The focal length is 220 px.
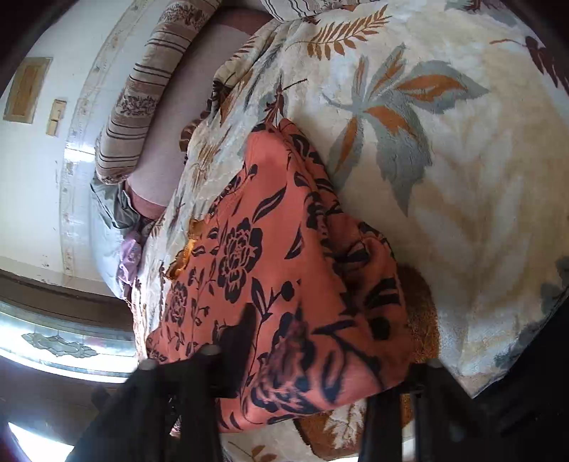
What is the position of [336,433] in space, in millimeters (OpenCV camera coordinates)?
(34, 128, 109)

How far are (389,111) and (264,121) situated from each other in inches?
7.79

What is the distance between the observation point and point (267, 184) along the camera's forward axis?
17.1cm

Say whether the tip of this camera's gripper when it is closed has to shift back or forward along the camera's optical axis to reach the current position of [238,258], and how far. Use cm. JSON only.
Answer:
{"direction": "forward", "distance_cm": 5.4}

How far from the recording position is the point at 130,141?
44.1 cm

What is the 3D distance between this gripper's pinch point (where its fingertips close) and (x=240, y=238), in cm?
8.8

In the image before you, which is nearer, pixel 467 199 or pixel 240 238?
pixel 467 199

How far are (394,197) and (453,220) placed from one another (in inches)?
1.48

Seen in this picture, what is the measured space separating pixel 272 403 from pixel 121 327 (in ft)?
4.70

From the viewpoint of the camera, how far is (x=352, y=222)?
4.43 inches

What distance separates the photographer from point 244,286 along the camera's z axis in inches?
6.45

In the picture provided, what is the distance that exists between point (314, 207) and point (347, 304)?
6.1 cm

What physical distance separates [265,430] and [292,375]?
0.478 ft

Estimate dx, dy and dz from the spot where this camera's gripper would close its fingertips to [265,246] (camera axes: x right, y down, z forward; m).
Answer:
(-0.017, -0.039, 0.024)

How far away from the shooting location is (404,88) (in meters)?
0.11

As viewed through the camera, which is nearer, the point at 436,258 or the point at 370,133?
the point at 436,258

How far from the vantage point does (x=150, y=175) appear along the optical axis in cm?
57.2

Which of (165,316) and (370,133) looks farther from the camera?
(165,316)

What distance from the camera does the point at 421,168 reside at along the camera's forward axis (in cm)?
9.9

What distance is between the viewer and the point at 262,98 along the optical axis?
280 mm

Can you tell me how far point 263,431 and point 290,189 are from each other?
0.21 meters

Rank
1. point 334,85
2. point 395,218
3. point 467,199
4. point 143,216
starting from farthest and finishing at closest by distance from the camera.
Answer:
point 143,216, point 334,85, point 395,218, point 467,199

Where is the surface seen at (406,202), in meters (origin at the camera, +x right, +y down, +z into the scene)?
(0.065, -0.026, 0.105)

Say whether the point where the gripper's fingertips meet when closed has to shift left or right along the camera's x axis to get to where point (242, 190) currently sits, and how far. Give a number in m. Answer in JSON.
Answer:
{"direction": "left", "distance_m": 0.048}

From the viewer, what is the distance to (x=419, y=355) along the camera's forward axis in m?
0.09

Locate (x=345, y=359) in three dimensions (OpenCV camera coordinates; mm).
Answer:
(19, 36, 63)

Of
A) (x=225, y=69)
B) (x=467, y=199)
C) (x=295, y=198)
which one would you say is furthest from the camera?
(x=225, y=69)
